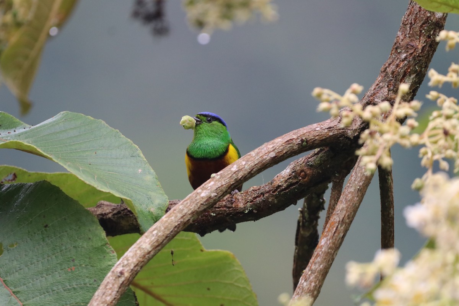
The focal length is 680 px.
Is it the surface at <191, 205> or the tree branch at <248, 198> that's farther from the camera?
the tree branch at <248, 198>

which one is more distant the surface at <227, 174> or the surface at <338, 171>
the surface at <338, 171>

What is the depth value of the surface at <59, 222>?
0.626 meters

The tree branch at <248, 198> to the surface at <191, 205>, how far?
0.139 meters

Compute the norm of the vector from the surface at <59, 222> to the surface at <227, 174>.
0.168 meters

